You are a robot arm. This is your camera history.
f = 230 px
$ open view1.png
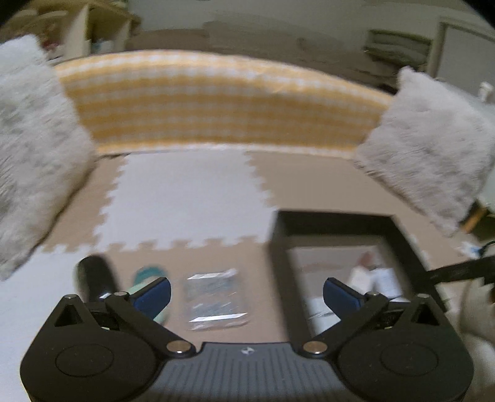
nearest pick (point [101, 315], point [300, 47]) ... point [101, 315]
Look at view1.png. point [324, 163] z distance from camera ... 55.7 cm
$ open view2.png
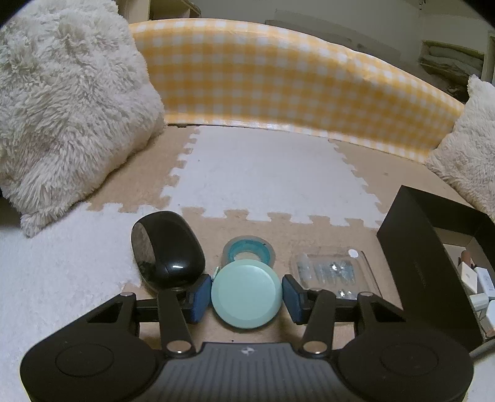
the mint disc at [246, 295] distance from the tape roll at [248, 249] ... 6.2 cm
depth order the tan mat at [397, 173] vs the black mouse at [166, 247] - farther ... the tan mat
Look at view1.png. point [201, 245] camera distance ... 30.7 cm
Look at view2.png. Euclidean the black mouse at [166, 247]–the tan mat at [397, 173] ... 45.4 cm
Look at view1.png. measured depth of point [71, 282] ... 22.4 cm
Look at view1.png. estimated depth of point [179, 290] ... 25.2 cm
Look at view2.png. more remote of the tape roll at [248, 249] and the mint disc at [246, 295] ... the tape roll
